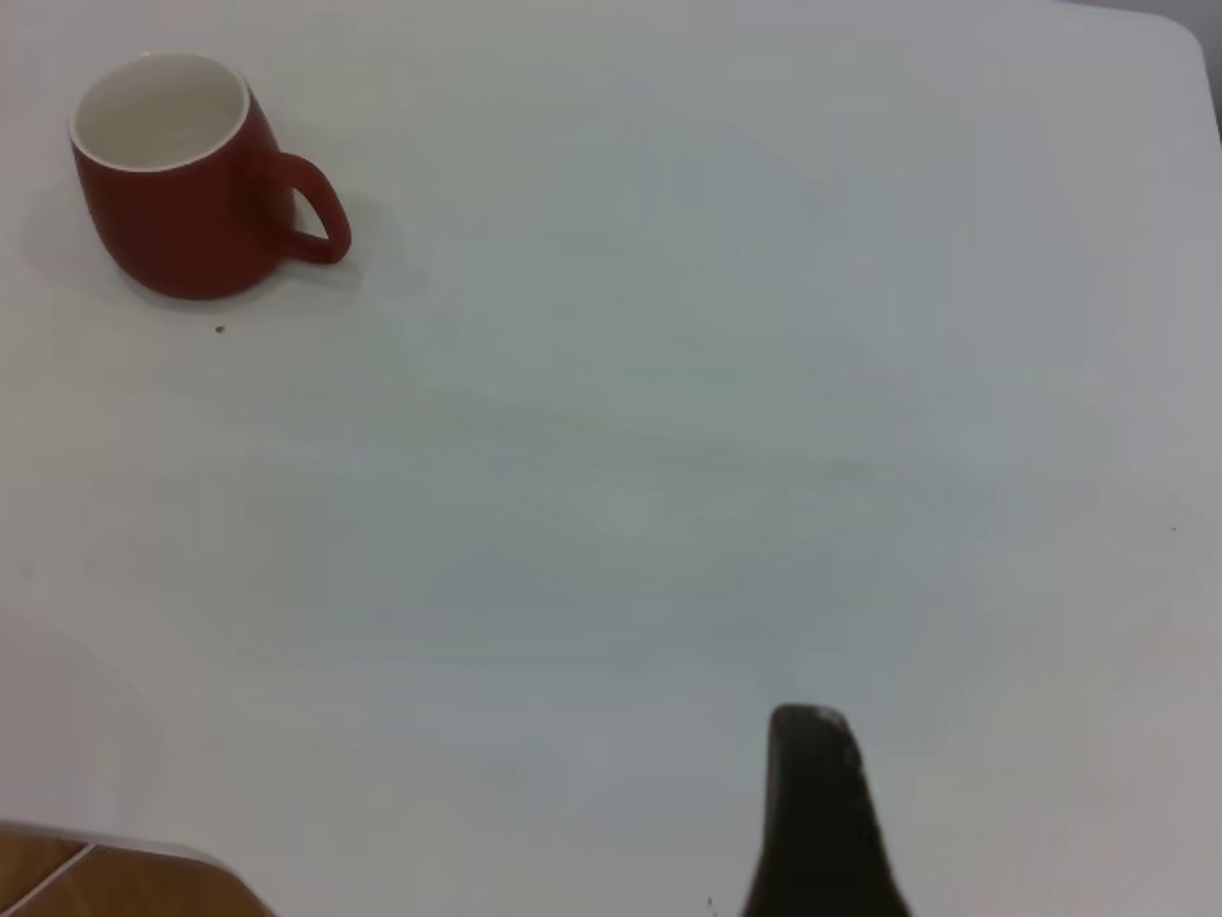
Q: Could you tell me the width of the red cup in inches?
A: 3.5 in.
